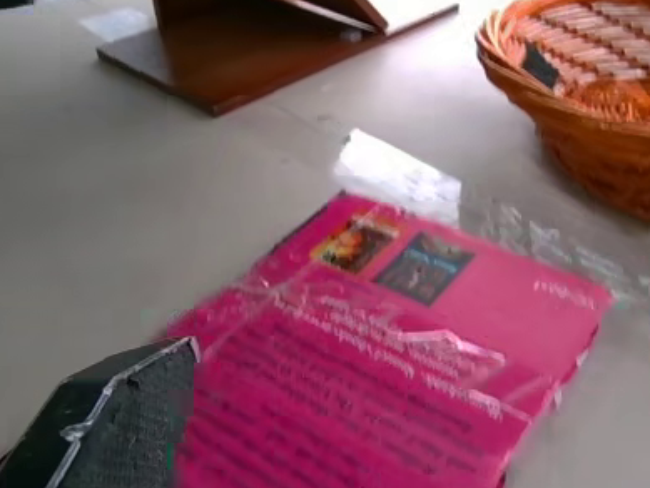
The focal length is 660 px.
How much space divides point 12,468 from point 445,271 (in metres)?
0.223

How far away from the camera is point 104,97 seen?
0.481 m

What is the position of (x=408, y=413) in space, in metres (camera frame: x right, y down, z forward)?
(0.028, 0.056, 0.214)

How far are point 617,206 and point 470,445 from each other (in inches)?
7.16

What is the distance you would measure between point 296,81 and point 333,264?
249mm

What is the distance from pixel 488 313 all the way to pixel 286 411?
0.087 meters

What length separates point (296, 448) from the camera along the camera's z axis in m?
0.207

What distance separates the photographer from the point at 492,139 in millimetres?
398

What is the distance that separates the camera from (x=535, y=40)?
0.414m

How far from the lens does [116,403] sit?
75 millimetres

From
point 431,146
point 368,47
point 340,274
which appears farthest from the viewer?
point 368,47

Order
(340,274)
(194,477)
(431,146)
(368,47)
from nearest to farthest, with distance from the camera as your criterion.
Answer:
(194,477) < (340,274) < (431,146) < (368,47)

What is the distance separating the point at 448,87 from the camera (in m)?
0.469

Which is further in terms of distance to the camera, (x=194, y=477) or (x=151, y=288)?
(x=151, y=288)

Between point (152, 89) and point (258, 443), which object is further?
point (152, 89)

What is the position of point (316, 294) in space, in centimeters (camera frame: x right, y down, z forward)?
(-0.3, 2.1, 26.5)

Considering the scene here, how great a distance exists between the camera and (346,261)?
11.10 inches

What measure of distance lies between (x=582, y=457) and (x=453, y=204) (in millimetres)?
165

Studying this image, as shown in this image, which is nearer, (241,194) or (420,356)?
(420,356)

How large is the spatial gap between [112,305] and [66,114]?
0.224 m

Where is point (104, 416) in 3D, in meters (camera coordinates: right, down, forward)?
(-0.024, 0.019, 0.073)

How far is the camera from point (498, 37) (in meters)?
0.384

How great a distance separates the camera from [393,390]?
0.731 feet
